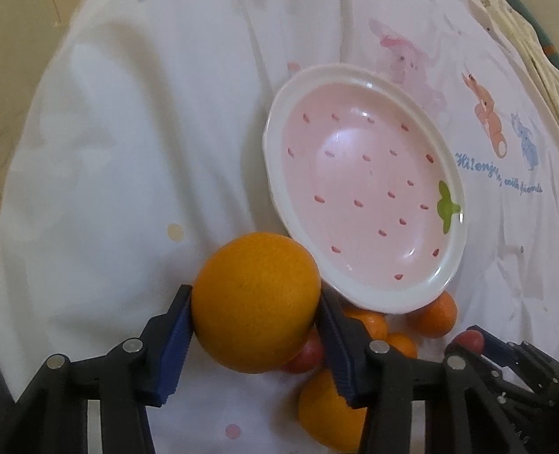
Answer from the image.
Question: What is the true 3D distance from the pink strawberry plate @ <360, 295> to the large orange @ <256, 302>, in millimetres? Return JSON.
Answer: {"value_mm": 89}

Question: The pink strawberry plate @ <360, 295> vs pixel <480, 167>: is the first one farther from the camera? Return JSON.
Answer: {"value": false}

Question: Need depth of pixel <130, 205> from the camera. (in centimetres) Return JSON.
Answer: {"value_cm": 12.9}

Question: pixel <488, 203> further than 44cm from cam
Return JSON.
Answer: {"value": false}

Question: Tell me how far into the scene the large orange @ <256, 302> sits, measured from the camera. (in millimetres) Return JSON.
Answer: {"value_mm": 91}

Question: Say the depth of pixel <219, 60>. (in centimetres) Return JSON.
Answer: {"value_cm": 16.6}

